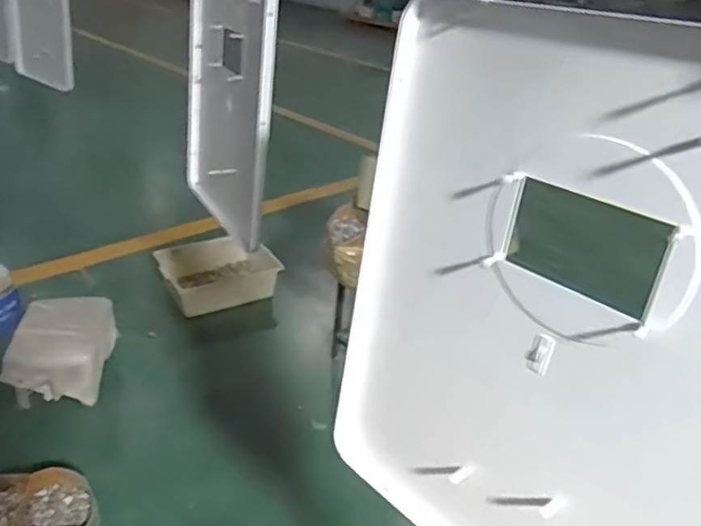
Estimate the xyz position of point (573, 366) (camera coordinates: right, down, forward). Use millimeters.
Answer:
(197, 91, 578)

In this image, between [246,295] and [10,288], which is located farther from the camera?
[246,295]

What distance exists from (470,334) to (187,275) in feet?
5.32

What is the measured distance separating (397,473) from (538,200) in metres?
1.09

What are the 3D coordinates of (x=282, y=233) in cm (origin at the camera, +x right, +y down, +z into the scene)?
(-27.8, -12.1, 251.2)

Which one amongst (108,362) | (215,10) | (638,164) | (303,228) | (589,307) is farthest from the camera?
(303,228)

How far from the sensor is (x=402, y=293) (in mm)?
603

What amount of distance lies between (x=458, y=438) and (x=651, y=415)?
16.8cm

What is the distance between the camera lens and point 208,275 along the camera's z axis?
6.963 feet

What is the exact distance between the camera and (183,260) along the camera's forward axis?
210.7 cm

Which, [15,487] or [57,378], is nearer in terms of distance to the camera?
[15,487]

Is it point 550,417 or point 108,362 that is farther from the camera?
point 108,362

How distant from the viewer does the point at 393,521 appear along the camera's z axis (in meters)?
1.27

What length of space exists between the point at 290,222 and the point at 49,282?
37.04 inches

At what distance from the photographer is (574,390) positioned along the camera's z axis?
1.897 ft

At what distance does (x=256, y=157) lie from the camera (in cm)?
96.8

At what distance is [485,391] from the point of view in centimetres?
60.9

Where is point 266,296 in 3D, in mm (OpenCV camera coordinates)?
(-283, 112, 2076)

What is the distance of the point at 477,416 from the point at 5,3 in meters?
2.31

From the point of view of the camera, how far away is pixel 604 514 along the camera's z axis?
1.858ft

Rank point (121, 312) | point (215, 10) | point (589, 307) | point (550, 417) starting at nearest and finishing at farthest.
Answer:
point (589, 307) < point (550, 417) < point (215, 10) < point (121, 312)

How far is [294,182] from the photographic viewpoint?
2425mm

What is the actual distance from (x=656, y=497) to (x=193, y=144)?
1033 millimetres
